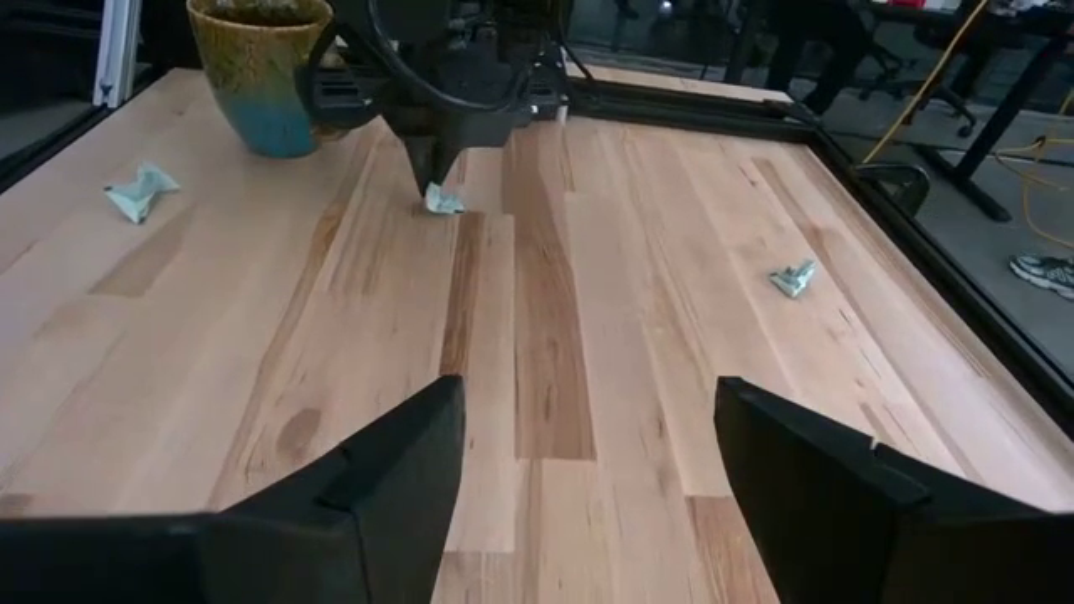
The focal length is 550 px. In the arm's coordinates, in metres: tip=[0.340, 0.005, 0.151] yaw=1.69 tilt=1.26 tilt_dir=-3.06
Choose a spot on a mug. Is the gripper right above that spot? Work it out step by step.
Mug: at (265, 67)
Going straight down, the gripper lands: below the image
Error right in the image ≈ -0.212 m
Error up in the image ≈ 0.343 m
Image right, in the arm's axes = (cos(yaw), sin(yaw)) = (cos(1.69), sin(1.69)) = (-0.119, 0.993)
Image up, in the arm's axes = (-sin(yaw), cos(yaw)) = (-0.993, -0.119)
Move = error right × image right + error up × image up = -0.212 × (-0.119, 0.993) + 0.343 × (-0.993, -0.119) = (-0.315, -0.251) m
Target = tip + move = (0.340, 0.005) + (-0.315, -0.251) = (0.025, -0.246) m
Distance to move = √((-0.315)² + (-0.251)²) = 0.403 m
Lined up (within 0.02 m)? 0.403 ≥ 0.02, so no
